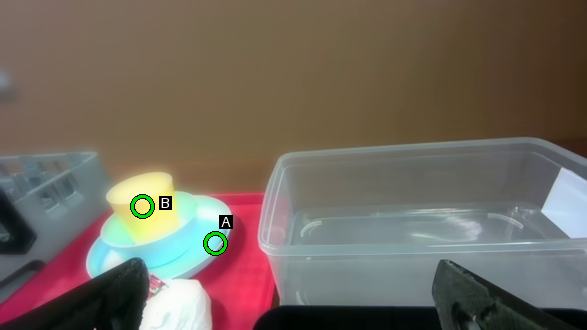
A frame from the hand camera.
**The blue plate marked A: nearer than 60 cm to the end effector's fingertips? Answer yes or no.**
Yes

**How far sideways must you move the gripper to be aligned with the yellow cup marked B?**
17.0 cm left

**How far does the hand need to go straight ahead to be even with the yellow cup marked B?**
21.4 cm

